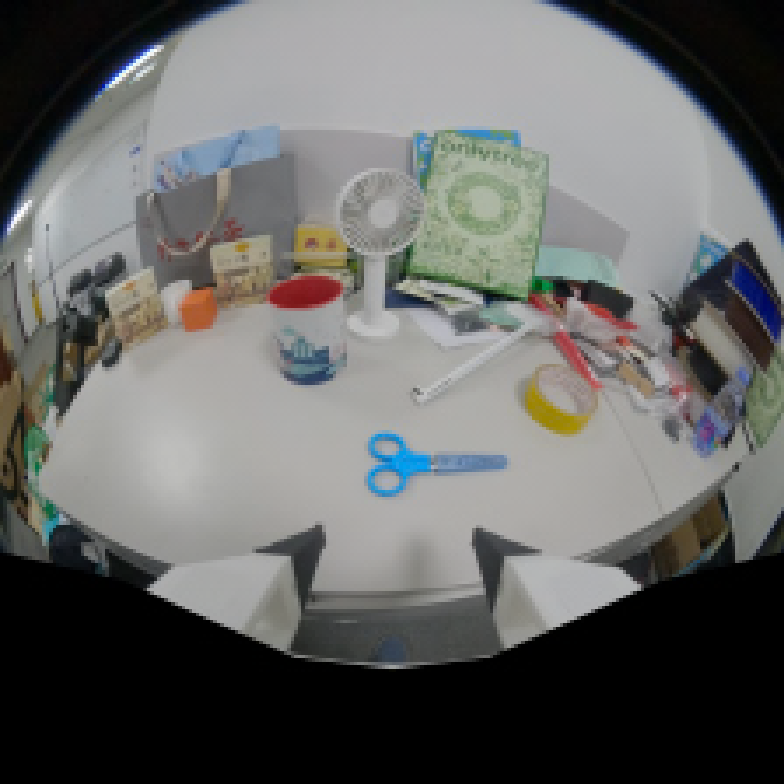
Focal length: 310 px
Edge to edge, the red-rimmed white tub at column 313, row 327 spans 6.6 centimeters.
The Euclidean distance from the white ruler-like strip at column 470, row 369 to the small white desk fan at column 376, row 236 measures 18.6 centimeters.
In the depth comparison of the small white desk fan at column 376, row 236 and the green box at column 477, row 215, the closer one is the small white desk fan.
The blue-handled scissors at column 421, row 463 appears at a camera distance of 25.7 centimeters.
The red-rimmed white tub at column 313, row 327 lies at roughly 27.7 centimeters from the camera.
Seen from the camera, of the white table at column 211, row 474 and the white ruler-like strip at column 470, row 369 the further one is the white ruler-like strip.
